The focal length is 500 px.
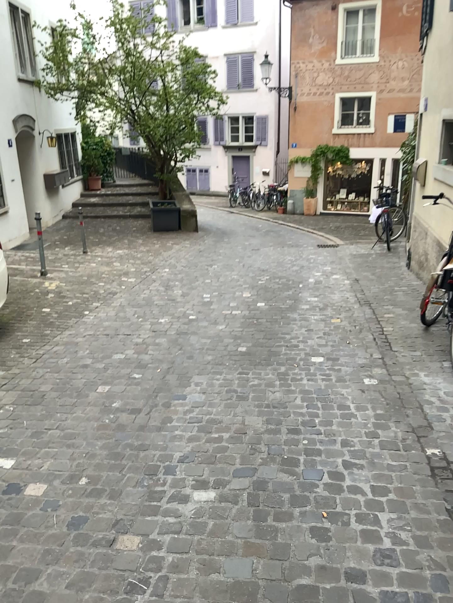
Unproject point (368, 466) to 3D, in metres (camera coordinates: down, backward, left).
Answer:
(0.84, -2.46, -0.70)

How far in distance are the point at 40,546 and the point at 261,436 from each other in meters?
1.25

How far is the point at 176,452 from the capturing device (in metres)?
2.66

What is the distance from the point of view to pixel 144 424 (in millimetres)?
2959

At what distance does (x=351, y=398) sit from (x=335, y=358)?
692 mm

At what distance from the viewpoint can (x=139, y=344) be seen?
169 inches

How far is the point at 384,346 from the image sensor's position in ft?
13.3

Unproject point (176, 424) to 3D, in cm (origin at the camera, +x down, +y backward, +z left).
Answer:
(76, -294, 29)

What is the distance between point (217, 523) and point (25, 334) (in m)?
3.09

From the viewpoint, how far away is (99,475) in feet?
8.13

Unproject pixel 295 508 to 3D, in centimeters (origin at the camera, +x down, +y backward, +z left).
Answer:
(93, -218, -30)

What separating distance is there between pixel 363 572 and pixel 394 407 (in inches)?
53.1

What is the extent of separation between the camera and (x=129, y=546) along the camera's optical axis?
6.57 feet

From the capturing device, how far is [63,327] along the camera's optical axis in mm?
4758

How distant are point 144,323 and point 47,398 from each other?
165 centimetres

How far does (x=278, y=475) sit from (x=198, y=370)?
1397 millimetres

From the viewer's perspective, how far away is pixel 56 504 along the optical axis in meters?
2.28

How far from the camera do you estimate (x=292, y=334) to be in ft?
14.6
